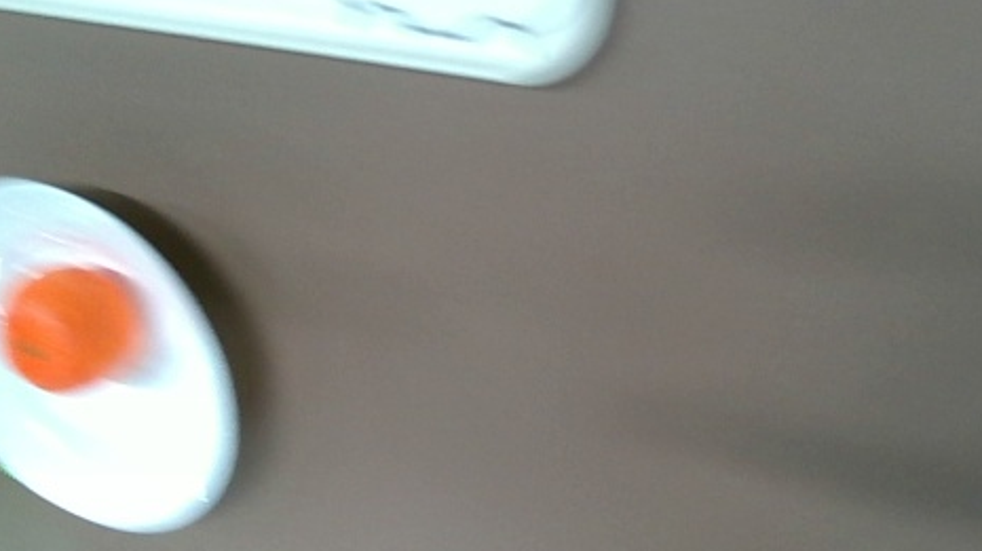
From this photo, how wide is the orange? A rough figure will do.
about 8cm

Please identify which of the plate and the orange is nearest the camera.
the orange

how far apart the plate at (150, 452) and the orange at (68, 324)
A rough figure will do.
about 11cm

